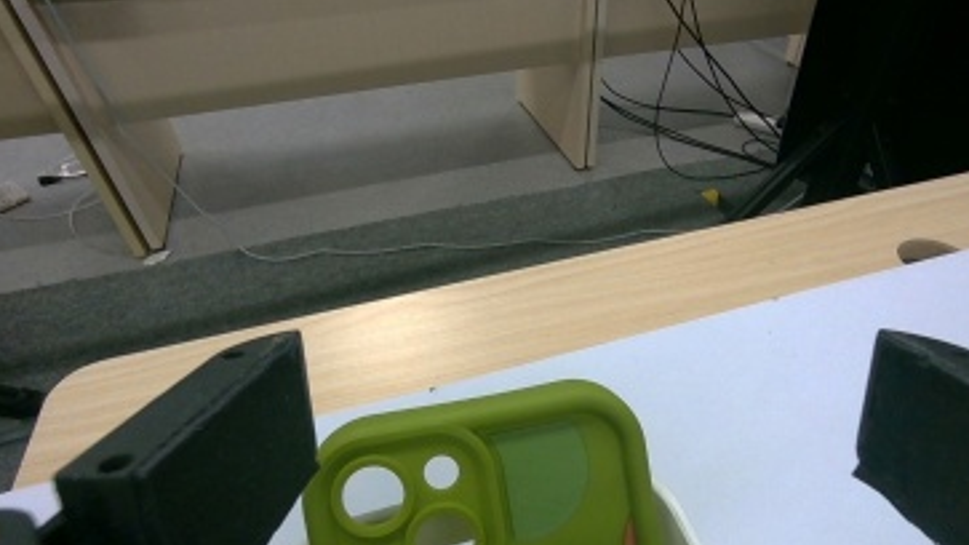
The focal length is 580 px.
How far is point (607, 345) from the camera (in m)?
0.31
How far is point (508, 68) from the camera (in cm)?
152.6
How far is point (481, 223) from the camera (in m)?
1.57
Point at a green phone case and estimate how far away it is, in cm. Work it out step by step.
Position in the image: (481, 516)
Edges: (305, 506), (652, 506)
Size in pixels = 652 − 305 = 347 px
Physical size ≈ 7.5 cm
Depth = focal length × physical size / size in pixels = 580 × 7.5 / 347 = 12.5 cm
